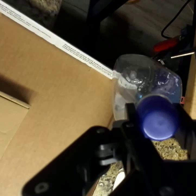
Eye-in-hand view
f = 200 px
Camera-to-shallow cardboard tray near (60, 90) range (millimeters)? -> Around 338mm.
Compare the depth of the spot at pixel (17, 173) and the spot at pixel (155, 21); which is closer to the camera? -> The spot at pixel (17, 173) is nearer the lens.
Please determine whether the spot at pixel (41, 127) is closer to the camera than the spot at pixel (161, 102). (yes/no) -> No.
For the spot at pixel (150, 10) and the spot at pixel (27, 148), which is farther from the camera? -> The spot at pixel (150, 10) is more distant.
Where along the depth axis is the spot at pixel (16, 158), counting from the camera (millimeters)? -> It's 320mm away.
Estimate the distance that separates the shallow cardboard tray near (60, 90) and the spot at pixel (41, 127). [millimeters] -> Best guess: 66mm.
